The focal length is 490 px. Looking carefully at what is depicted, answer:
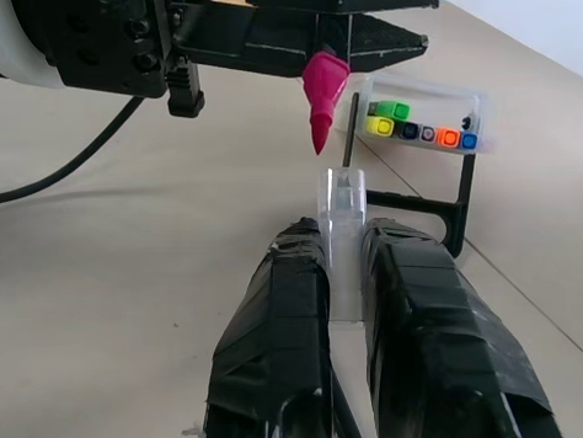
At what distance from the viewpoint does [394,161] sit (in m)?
0.374

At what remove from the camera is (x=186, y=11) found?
13.7cm

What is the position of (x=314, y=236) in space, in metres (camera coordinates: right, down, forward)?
(0.005, 0.003, 0.095)

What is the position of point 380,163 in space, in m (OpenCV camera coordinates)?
(0.069, -0.043, 0.370)

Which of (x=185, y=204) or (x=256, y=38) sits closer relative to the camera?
(x=256, y=38)

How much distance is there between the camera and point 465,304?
0.067 meters

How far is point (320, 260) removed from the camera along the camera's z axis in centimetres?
8.1

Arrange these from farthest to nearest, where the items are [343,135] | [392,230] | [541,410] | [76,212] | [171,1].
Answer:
[343,135], [76,212], [171,1], [392,230], [541,410]

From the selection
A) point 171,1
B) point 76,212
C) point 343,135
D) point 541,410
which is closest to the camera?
point 541,410

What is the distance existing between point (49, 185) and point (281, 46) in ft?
0.669

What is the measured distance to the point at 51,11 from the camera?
0.115 m

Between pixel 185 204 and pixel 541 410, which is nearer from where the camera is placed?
pixel 541 410

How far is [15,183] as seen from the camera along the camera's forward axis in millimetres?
281

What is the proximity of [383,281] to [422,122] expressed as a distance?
231 mm

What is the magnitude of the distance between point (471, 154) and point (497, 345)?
0.949ft

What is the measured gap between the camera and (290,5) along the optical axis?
0.405ft

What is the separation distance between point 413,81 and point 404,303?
0.276m

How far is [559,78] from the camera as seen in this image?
0.585m

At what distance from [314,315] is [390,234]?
0.027 m

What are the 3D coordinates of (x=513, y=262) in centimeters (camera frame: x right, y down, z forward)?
(14.3, 2.8, 31.1)

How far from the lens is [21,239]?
0.255 meters

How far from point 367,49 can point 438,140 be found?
146mm

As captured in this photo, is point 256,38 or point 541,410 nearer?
point 541,410
